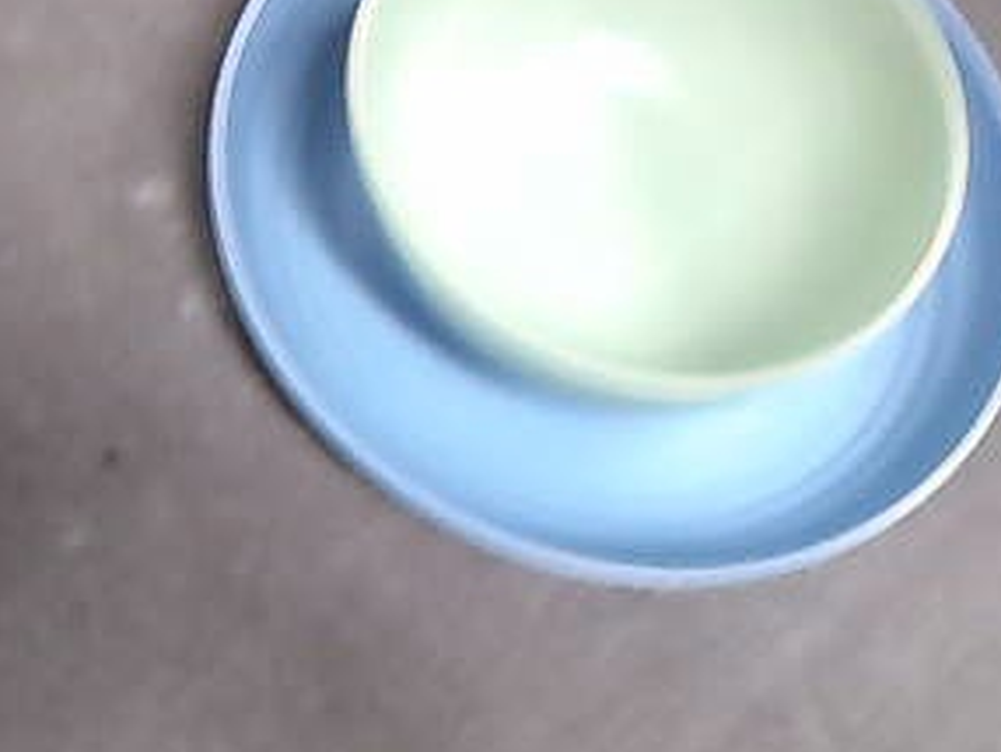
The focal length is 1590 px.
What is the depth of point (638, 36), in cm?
39.8
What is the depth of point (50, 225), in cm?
37.6
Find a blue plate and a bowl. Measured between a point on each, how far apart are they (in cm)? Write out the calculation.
Blue plate: at (764, 480), depth ≈ 37.9 cm
Bowl: at (663, 145), depth ≈ 40.3 cm
Difference across the image ≈ 9.0 cm
Depth difference = 40.3 − 37.9 = 2.4 cm
Distance = √(difference across the image² + depth difference²) = √(9.0² + 2.4²) = 9.3 cm
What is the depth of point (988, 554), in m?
0.392
